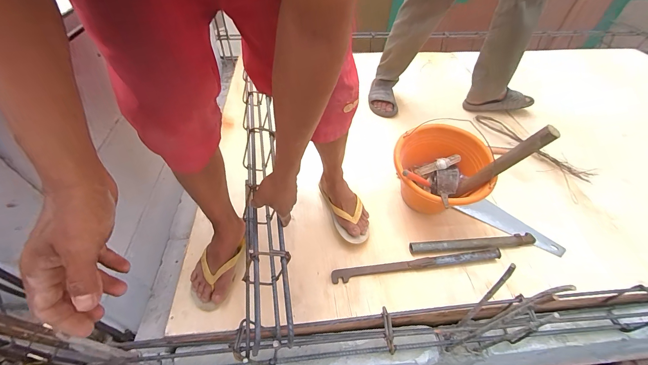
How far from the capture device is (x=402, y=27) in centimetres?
100.9

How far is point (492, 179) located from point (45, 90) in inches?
30.62

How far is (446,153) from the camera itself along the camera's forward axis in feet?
2.687

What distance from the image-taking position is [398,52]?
3.651 ft

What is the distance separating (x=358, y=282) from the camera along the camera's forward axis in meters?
0.681

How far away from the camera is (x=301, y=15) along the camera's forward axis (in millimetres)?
245

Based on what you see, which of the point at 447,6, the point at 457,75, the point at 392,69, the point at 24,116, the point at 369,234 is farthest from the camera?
the point at 457,75

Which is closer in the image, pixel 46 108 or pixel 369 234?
pixel 46 108

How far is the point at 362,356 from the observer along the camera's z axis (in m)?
0.624

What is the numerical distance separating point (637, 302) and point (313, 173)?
904mm

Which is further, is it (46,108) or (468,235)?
(468,235)

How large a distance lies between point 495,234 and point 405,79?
3.532ft

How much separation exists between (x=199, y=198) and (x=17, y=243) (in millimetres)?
254

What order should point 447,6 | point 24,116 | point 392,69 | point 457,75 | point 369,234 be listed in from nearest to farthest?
1. point 24,116
2. point 369,234
3. point 447,6
4. point 392,69
5. point 457,75

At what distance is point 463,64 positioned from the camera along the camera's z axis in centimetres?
149.4

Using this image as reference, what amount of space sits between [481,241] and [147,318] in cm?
85.6

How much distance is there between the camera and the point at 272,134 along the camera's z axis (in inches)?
29.91

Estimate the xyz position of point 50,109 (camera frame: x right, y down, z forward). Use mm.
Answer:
(-230, -61, 233)

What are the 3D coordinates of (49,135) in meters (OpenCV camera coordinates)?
(-0.227, -0.039, 0.229)

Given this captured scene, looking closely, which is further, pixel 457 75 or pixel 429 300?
pixel 457 75

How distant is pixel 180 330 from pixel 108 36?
0.568m

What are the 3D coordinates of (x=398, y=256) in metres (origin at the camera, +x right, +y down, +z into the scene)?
(0.195, 0.195, 0.731)

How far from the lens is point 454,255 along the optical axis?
0.706 metres
